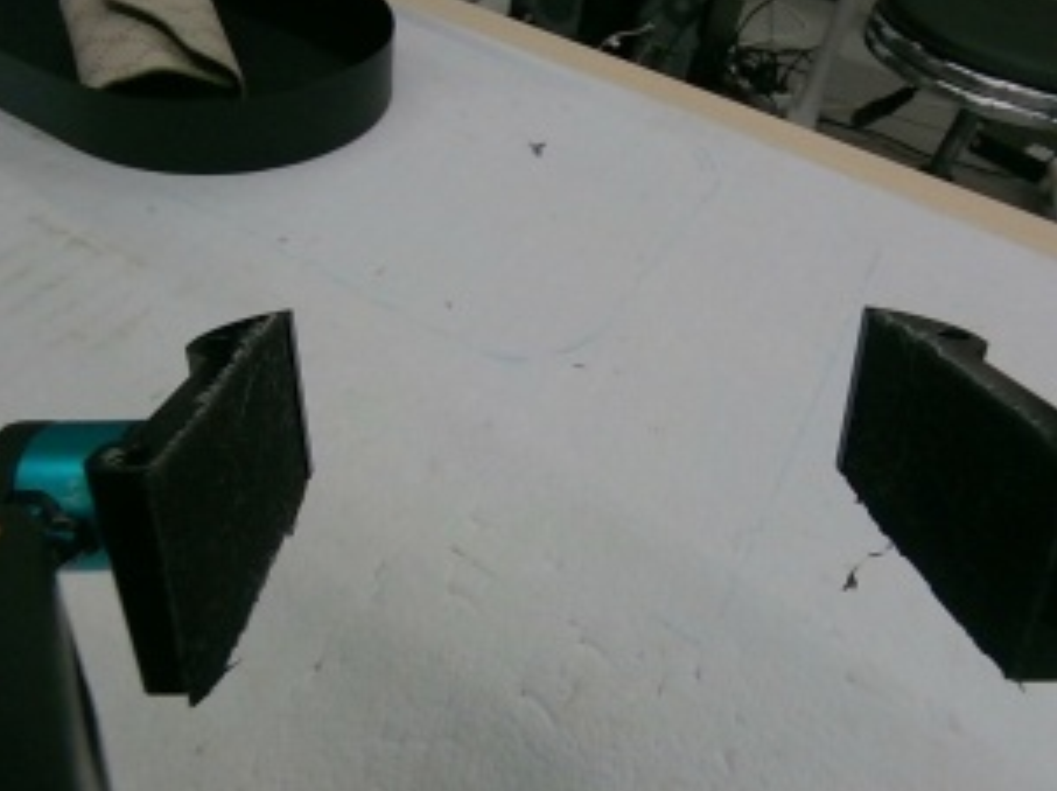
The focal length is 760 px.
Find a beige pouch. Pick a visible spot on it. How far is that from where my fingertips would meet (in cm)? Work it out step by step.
Where the fingertips would meet: at (573, 442), depth ~ 11.2 cm
Beige pouch: at (145, 29), depth ~ 29.6 cm
Ahead = object depth - fingertip depth = 29.6 - 11.2 = 18.4 cm
Right of the fingertips ~ -15.3 cm
Down from the fingertips ~ -15.1 cm
Distance = sqrt(ahead**2 + right**2 + down**2) = sqrt(18.4**2 + (-15.3)**2 + (-15.1)**2) = 28.3 cm
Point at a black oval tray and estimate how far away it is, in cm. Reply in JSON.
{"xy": [299, 99], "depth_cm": 28.8}
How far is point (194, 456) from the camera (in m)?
0.078
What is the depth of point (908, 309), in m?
0.291
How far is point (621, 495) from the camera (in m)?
0.214
